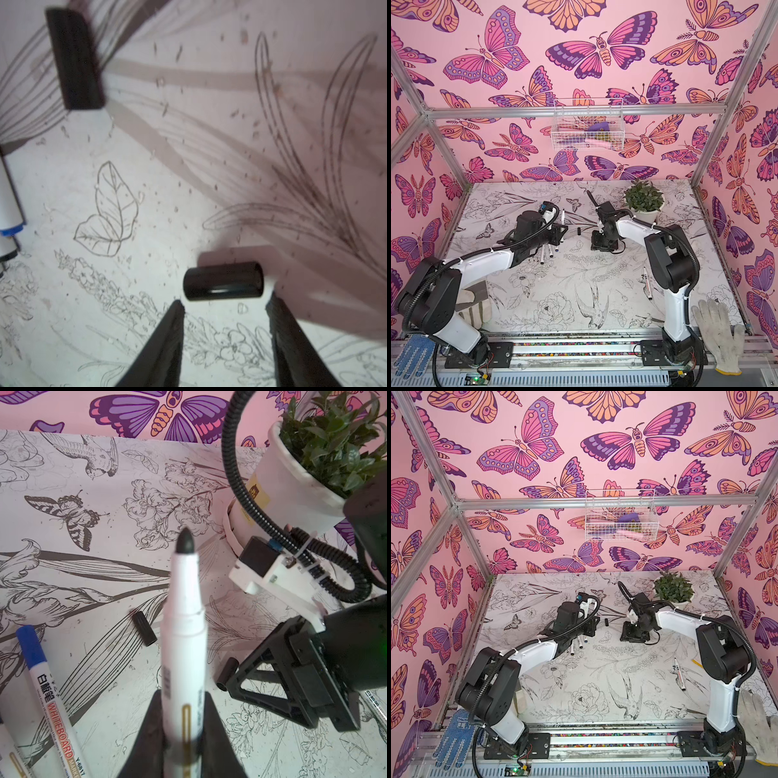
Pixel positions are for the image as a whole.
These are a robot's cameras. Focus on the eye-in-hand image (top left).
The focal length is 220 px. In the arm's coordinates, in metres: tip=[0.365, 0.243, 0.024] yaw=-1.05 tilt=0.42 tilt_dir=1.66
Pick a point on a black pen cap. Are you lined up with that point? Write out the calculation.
Black pen cap: at (224, 281)
Where the gripper would land: (232, 292)
Error right in the picture ≈ -0.001 m
Error up in the picture ≈ 0.014 m
Picture right, in the arm's axes = (cos(yaw), sin(yaw)) = (cos(-1.05), sin(-1.05)) = (0.498, -0.867)
Picture up, in the arm's axes = (-sin(yaw), cos(yaw)) = (0.867, 0.498)
Move = error right × picture right + error up × picture up = -0.001 × (0.498, -0.867) + 0.014 × (0.867, 0.498) = (0.012, 0.008) m
New position = tip + move = (0.365, 0.243) + (0.012, 0.008) = (0.377, 0.251) m
Distance to move = √(0.012² + 0.008²) = 0.014 m
Lined up (within 0.02 m)? 0.014 < 0.02, so yes
